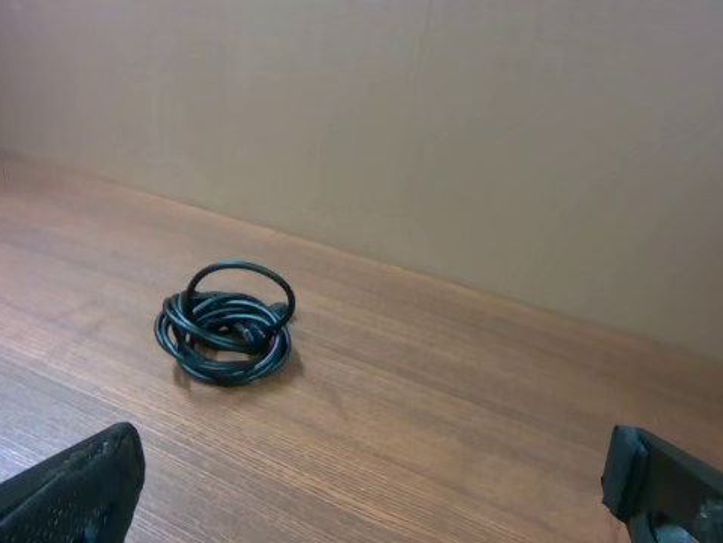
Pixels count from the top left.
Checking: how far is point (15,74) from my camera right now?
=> Roughly 31.8 inches
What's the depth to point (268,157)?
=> Roughly 26.9 inches
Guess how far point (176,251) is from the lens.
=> Roughly 23.9 inches
